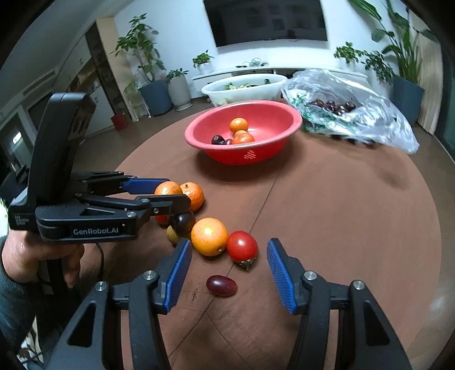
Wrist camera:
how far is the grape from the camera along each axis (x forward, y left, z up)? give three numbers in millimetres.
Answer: [140, 6, -78]
